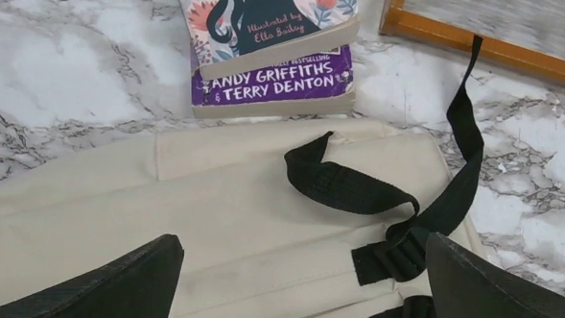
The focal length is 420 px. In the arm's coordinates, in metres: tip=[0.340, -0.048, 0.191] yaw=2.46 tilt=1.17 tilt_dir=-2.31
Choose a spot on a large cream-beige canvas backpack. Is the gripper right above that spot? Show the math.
Large cream-beige canvas backpack: at (238, 215)
Where the gripper would land: (280, 277)
Error right in the image ≈ -0.030 m
Error up in the image ≈ 0.041 m
Image right, in the arm's axes = (cos(yaw), sin(yaw)) = (cos(2.46), sin(2.46)) = (-0.777, 0.630)
Image up, in the arm's axes = (-sin(yaw), cos(yaw)) = (-0.630, -0.777)
Move = error right * image right + error up * image up = -0.030 * (-0.777, 0.630) + 0.041 * (-0.630, -0.777) = (-0.003, -0.051) m
New position = tip + move = (0.340, -0.048) + (-0.003, -0.051) = (0.337, -0.099) m
Length of the move = sqrt((-0.003)^2 + (-0.051)^2) = 0.051 m
Lined up (within 0.02 m)? 0.051 >= 0.02, so no
